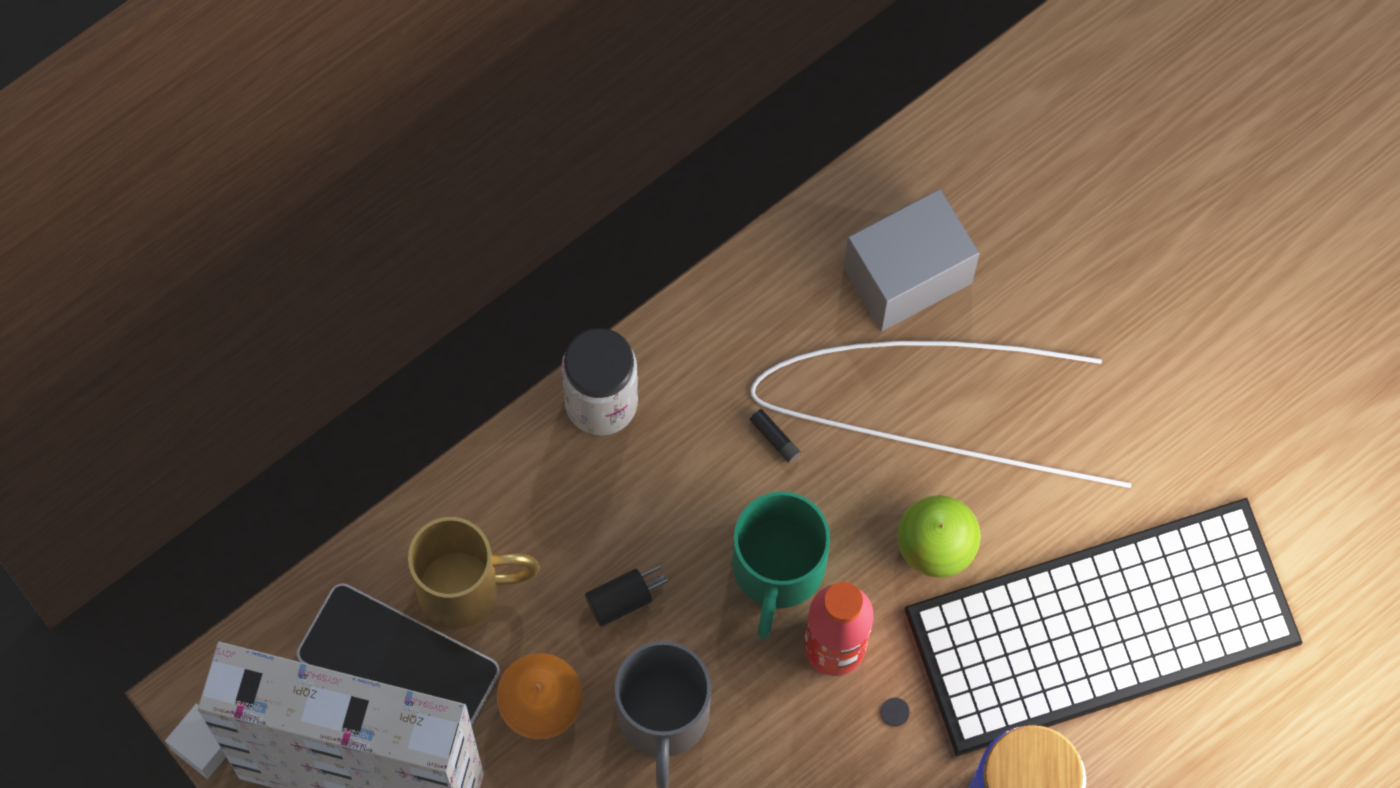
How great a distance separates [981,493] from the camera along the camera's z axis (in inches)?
119.42

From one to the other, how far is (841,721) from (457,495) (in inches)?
14.60

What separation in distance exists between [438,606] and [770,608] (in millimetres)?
267

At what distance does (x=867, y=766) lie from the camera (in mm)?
2966

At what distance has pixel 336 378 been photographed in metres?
3.914

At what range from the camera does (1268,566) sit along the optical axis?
9.852ft

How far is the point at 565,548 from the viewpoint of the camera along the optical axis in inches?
118.76

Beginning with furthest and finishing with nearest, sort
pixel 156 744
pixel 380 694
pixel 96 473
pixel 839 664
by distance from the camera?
pixel 156 744, pixel 96 473, pixel 839 664, pixel 380 694

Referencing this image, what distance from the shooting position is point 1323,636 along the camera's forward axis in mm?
3001

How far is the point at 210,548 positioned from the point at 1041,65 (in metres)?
1.263

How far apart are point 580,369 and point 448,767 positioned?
0.399 m

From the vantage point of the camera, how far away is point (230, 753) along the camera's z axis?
2847mm

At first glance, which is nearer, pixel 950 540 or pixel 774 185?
pixel 950 540

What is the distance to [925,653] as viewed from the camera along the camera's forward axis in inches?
117.30

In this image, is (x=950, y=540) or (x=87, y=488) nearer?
(x=950, y=540)

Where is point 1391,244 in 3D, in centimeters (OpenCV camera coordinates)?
(58.9, -12.7, 310.0)

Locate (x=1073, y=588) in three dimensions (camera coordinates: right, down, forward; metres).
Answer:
(0.307, 0.160, 2.993)
